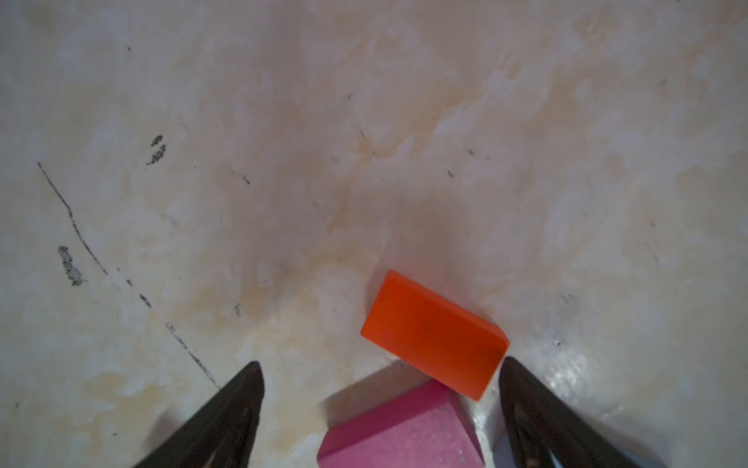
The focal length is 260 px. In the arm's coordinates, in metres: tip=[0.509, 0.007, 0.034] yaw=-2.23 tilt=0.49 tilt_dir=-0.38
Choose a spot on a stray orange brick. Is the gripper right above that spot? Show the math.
Stray orange brick: at (434, 334)
Spot straight below the gripper: (384, 353)
Offset right in the picture ~ 0.020 m
Offset up in the picture ~ 0.013 m
Picture right, in the arm's axes = (cos(yaw), sin(yaw)) = (cos(-2.23), sin(-2.23)) = (-0.612, -0.790)
Picture up, in the arm's axes = (-sin(yaw), cos(yaw)) = (0.790, -0.612)
Move = offset right * picture right + offset up * picture up = 0.020 * (-0.612, -0.790) + 0.013 * (0.790, -0.612) = (-0.002, -0.024) m
Target = tip + move = (0.509, 0.007) + (-0.002, -0.024) = (0.507, -0.017) m
Distance to move = sqrt((-0.002)**2 + (-0.024)**2) = 0.024 m
Lined up (within 0.02 m)? 0.024 >= 0.02, so no
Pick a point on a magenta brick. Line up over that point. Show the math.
Magenta brick: at (400, 438)
Spot straight below the gripper: (384, 353)
Offset right in the picture ~ 0.008 m
Offset up in the picture ~ -0.024 m
Picture right, in the arm's axes = (cos(yaw), sin(yaw)) = (cos(-2.23), sin(-2.23)) = (-0.612, -0.790)
Picture up, in the arm's axes = (-sin(yaw), cos(yaw)) = (0.790, -0.612)
Move = offset right * picture right + offset up * picture up = 0.008 * (-0.612, -0.790) + (-0.024) * (0.790, -0.612) = (-0.024, 0.008) m
Target = tip + move = (0.509, 0.007) + (-0.024, 0.008) = (0.485, 0.015) m
Distance to move = sqrt((-0.024)**2 + 0.008**2) = 0.025 m
Already lined up (within 0.02 m)? 0.025 >= 0.02, so no
